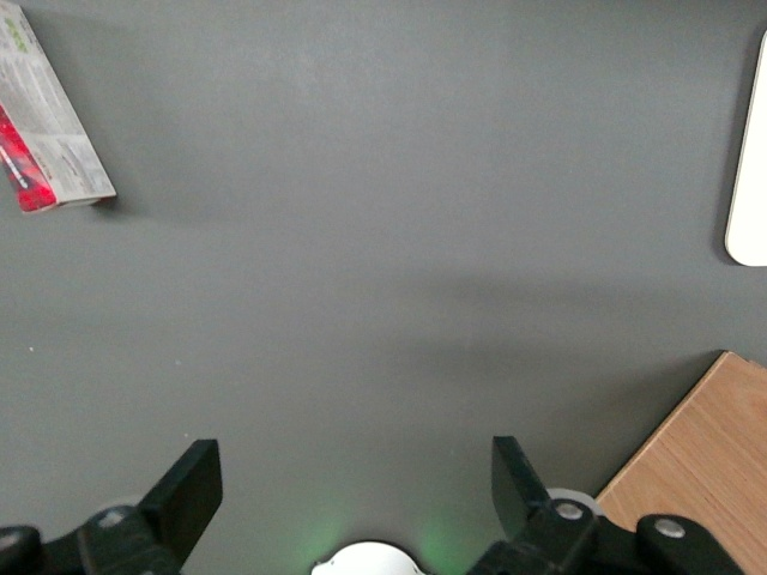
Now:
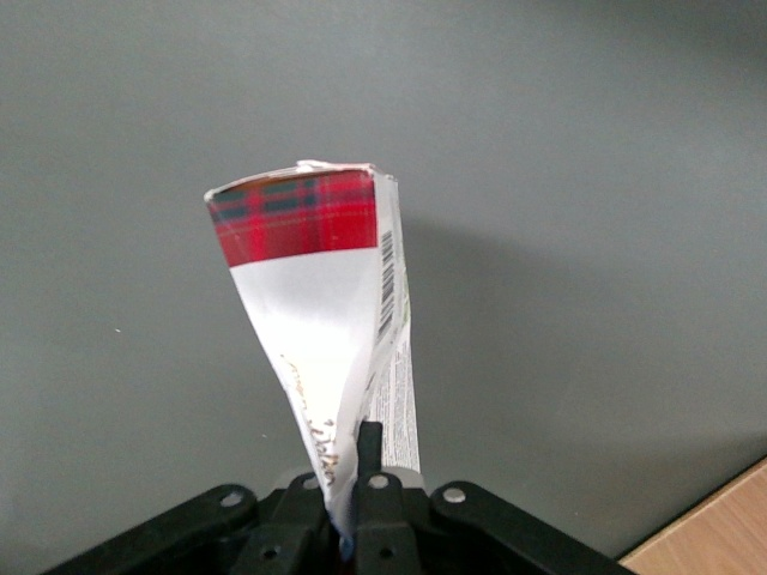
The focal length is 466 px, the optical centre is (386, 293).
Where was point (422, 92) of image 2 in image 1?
[248, 70]
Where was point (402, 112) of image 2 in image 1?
[234, 92]
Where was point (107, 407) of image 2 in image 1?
[37, 427]
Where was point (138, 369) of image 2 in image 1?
[57, 383]
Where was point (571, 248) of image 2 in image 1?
[428, 194]
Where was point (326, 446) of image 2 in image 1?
moved
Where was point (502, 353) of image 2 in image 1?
[391, 314]
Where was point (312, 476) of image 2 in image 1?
on the gripper
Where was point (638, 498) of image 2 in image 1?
[576, 452]
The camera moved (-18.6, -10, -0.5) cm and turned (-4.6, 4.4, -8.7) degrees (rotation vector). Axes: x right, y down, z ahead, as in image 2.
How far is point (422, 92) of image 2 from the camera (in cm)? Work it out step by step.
Same point in image 1: (248, 70)
Lens distortion: small
Corrected for the turn = (248, 70) rotated by (4.6, -4.4, 8.7) degrees = (242, -7)
Parallax in x = 242 − 422 = -180 px
Pixels from centre = 242 − 386 = -144 px
Depth = (focal length × move right − pixels from centre × move ahead) / parallax = (466 × (-18.6) − (-144) × (-0.5)) / (-180) = (-8667.6 − 72) / (-180) = -8739.6 / (-180) = 48.6 cm
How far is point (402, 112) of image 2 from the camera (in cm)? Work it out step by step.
Same point in image 1: (234, 92)
Lens distortion: small
Corrected for the turn = (234, 92) rotated by (4.6, -4.4, 8.7) degrees = (224, 14)
Parallax in x = 224 − 402 = -178 px
Pixels from centre = 224 − 386 = -162 px
Depth = (focal length × move right − pixels from centre × move ahead) / parallax = (466 × (-18.6) − (-162) × (-0.5)) / (-178) = (-8667.6 − 81) / (-178) = -8748.6 / (-178) = 49.1 cm
